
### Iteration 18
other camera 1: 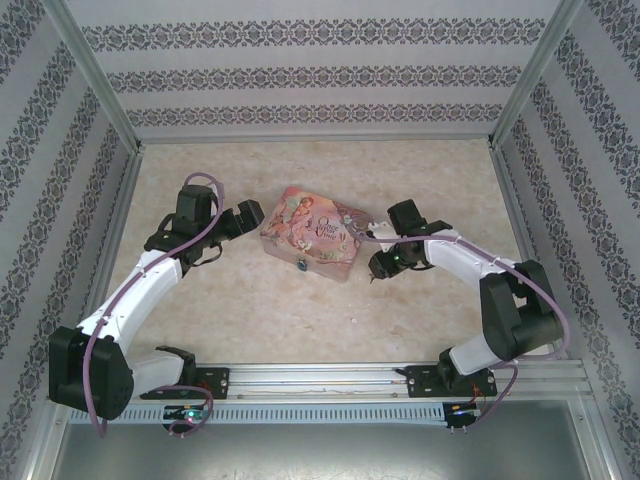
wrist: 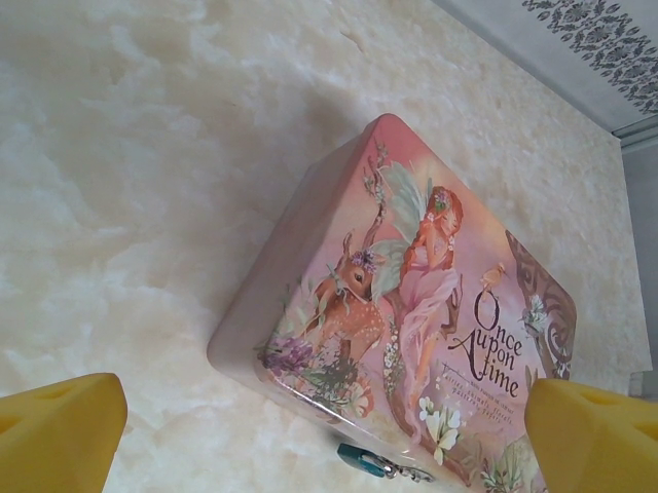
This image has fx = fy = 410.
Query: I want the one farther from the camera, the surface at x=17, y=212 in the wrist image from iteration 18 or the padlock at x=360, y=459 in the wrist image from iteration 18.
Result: the padlock at x=360, y=459 in the wrist image from iteration 18
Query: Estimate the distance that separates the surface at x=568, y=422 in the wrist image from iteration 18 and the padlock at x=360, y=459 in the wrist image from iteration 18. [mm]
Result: 198 mm

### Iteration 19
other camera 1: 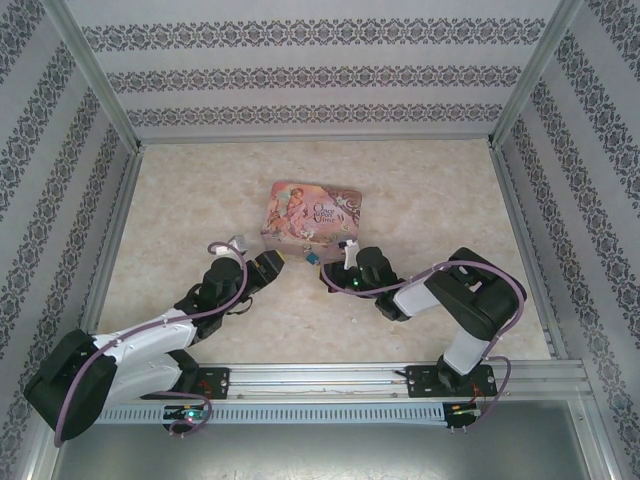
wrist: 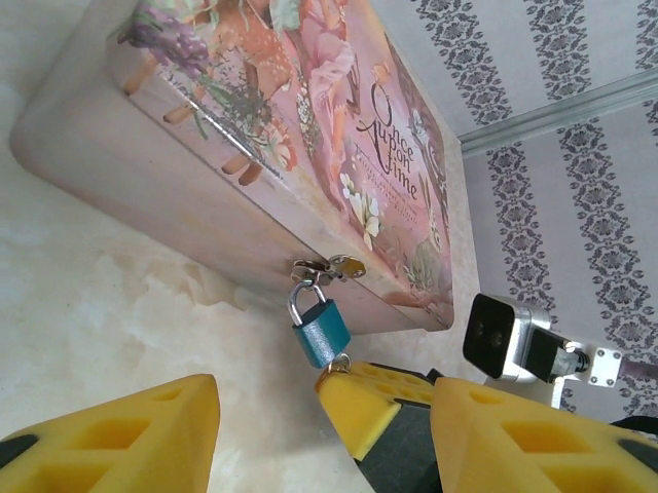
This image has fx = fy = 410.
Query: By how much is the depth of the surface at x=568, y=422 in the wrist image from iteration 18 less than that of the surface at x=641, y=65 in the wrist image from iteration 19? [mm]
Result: 604 mm
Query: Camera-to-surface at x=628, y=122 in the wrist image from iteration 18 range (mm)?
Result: 726 mm
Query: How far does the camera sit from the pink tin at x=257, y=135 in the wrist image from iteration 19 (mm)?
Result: 132 mm
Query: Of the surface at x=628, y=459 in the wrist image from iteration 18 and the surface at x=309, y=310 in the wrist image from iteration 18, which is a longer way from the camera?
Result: the surface at x=309, y=310 in the wrist image from iteration 18
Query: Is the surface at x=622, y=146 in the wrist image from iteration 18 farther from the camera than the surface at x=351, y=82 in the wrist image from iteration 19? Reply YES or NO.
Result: YES
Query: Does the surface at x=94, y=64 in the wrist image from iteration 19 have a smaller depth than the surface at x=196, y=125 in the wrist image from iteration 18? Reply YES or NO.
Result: YES
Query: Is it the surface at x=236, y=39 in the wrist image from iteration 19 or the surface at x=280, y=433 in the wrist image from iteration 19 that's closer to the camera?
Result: the surface at x=236, y=39 in the wrist image from iteration 19
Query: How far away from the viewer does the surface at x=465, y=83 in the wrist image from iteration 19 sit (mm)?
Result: 724 mm
